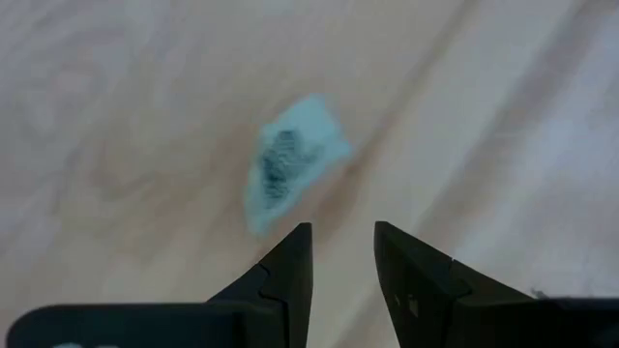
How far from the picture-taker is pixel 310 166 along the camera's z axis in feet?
0.455

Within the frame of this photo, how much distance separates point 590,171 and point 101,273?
0.248m

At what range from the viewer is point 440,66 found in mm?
143

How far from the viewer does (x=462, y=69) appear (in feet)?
0.476

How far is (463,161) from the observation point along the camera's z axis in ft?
0.503

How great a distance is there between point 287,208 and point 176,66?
0.073m

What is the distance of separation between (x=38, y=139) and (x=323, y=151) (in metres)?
0.110

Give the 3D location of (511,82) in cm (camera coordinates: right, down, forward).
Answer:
(9.7, -4.6, 15.1)

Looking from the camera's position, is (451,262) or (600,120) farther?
(600,120)

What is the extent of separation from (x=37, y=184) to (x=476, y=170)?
0.628 ft

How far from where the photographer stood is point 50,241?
12.3 centimetres

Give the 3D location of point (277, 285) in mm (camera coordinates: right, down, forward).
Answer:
(-7, 22, 64)

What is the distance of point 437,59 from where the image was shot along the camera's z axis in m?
0.142

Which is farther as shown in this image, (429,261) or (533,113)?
(533,113)

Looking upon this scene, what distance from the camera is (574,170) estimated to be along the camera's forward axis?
168 mm

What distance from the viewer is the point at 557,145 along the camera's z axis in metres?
0.163

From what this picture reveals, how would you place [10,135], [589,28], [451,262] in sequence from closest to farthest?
[451,262], [10,135], [589,28]

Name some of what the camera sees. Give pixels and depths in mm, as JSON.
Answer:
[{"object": "lone packet", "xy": [291, 168], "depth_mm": 137}]
